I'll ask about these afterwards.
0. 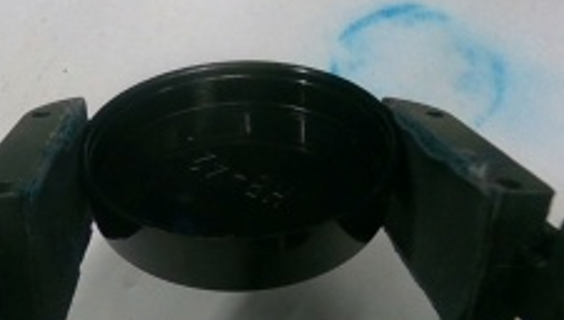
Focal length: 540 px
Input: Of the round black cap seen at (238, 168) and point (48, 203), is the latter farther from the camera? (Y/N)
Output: N
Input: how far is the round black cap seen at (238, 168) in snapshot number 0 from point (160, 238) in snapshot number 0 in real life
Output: 2.8 cm
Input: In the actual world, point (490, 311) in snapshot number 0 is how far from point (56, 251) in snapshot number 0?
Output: I'd say 5.8 cm.
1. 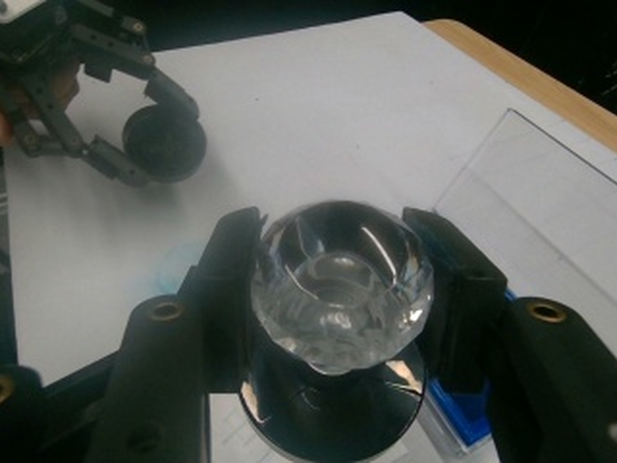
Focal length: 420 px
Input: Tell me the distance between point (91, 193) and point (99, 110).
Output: Estimated: 11.0 cm.
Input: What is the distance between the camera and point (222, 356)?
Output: Looks like 7.9 cm.
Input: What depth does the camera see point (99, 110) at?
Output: Looks like 37.7 cm.
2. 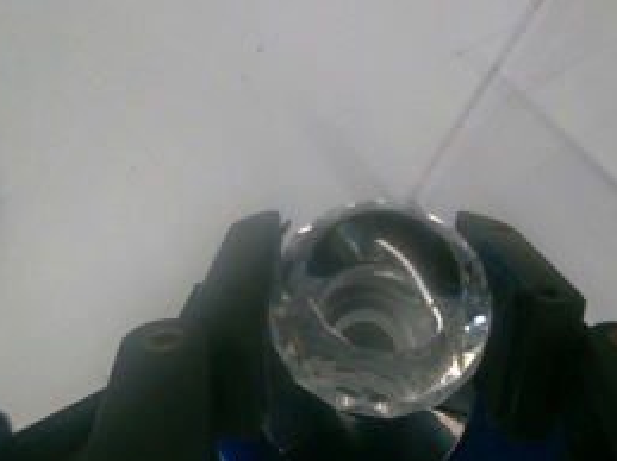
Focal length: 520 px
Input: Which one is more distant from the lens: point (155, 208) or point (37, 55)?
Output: Point (37, 55), by depth.
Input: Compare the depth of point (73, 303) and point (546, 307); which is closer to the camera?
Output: point (546, 307)
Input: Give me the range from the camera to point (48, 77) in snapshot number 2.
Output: It's about 21.0 cm away.
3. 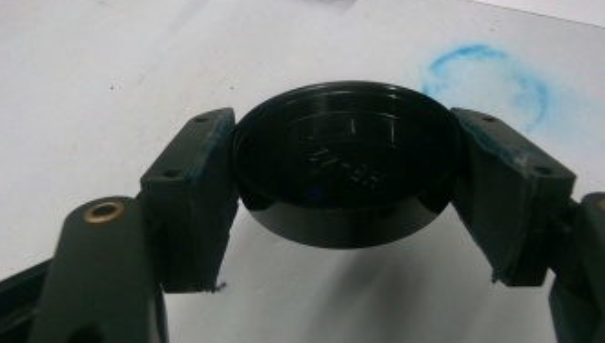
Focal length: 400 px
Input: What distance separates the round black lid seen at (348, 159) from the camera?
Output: I'd estimate 9.6 cm.
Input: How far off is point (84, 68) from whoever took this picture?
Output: I'd estimate 23.2 cm.
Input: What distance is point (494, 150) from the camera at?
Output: About 7.3 cm from the camera.
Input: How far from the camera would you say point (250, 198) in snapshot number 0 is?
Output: Roughly 8.9 cm from the viewpoint.
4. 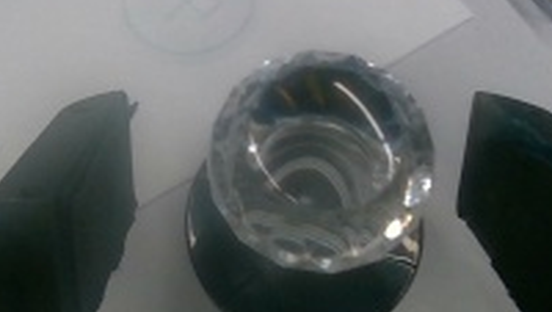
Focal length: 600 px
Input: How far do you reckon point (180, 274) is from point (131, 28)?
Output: 7.3 cm or so.
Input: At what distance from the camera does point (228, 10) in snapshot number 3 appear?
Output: 22.0 cm from the camera.
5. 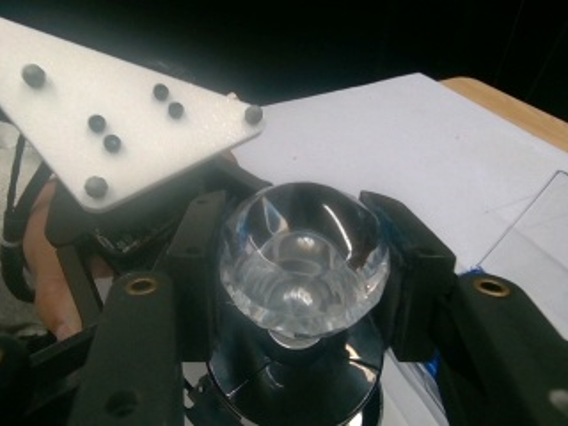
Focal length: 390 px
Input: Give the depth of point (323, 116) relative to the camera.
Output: Its depth is about 48.6 cm.
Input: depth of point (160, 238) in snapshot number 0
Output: Approximately 6.9 cm.
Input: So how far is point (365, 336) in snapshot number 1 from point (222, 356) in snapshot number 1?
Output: It's about 2.7 cm.
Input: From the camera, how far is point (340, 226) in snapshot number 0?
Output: About 7.3 cm.
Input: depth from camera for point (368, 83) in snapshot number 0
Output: That's 15.9 cm.
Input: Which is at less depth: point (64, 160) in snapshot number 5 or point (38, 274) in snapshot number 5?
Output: It looks like point (64, 160) in snapshot number 5 is nearer.
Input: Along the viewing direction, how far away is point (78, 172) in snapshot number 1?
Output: I'd say 32.4 cm.
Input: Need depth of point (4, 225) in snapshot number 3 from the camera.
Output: 19.1 cm, roughly.
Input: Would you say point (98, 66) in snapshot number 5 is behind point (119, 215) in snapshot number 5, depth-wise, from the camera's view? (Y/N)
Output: N
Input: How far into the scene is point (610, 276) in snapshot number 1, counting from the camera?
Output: Estimated at 22.7 cm.
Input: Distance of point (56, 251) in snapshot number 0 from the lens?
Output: The depth is 7.2 cm.
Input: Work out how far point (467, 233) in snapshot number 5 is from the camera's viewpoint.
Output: It's about 33.4 cm away.
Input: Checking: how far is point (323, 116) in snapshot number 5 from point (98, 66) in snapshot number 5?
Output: approx 40.1 cm
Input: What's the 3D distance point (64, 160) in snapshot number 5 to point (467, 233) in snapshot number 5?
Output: It's about 31.9 cm.
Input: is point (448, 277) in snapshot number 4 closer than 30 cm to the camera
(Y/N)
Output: Y
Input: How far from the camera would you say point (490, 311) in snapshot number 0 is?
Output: Depth: 7.2 cm.
